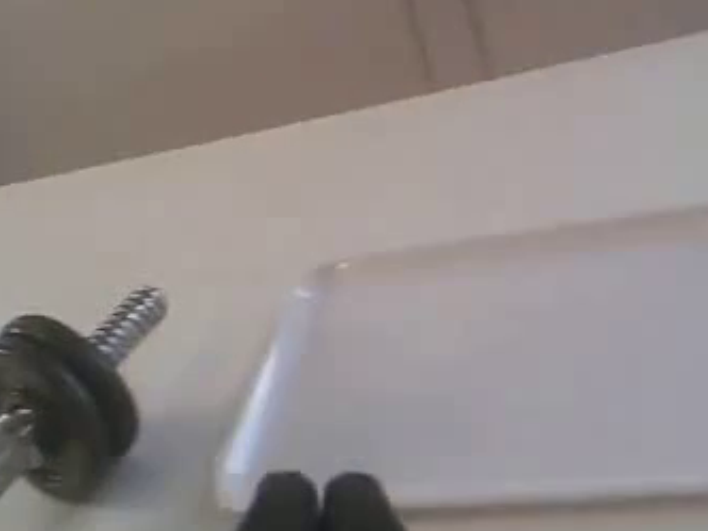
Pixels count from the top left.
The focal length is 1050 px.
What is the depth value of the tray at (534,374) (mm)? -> Looks like 514 mm.
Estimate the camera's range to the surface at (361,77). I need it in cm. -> It's about 125.4 cm away.
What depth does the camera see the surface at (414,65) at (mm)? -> I'd estimate 1225 mm.
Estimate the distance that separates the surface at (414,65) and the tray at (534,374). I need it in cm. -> Roughly 76.5 cm.
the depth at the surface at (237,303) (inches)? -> The depth is 25.4 in.
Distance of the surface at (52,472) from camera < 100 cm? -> Yes.
